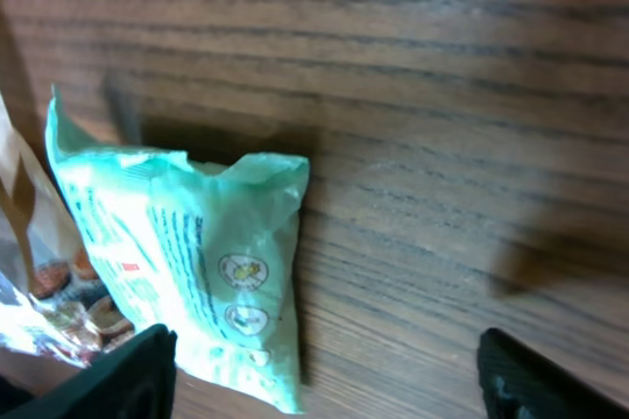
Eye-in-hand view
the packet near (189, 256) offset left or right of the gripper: Left: 3.8 cm
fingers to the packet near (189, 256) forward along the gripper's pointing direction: 1.1 cm
